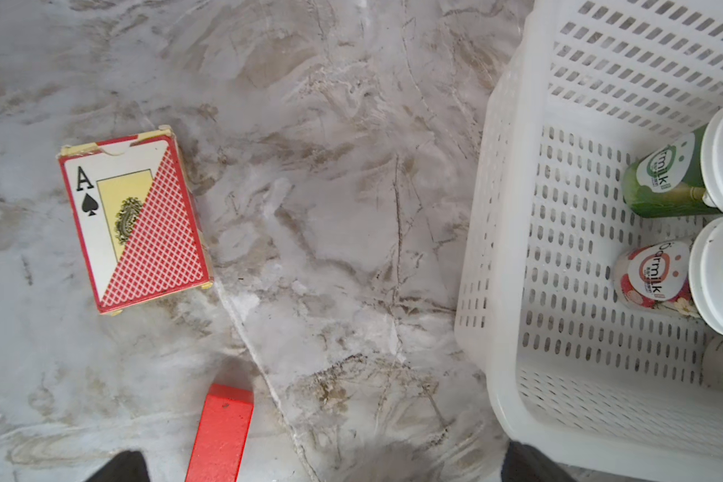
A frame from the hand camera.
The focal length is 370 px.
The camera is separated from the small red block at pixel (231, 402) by 21 centimeters.
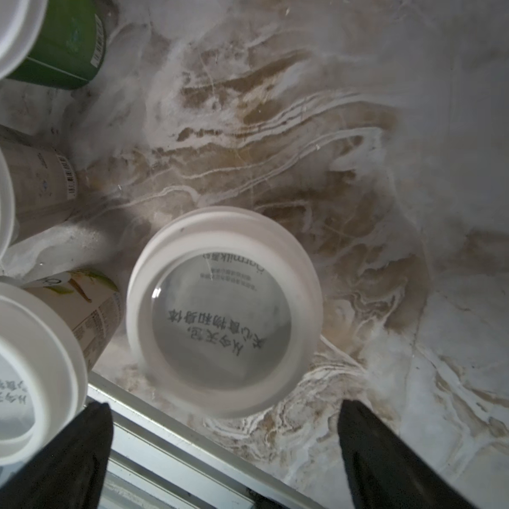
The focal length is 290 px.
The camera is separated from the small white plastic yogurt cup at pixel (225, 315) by 10 centimeters.
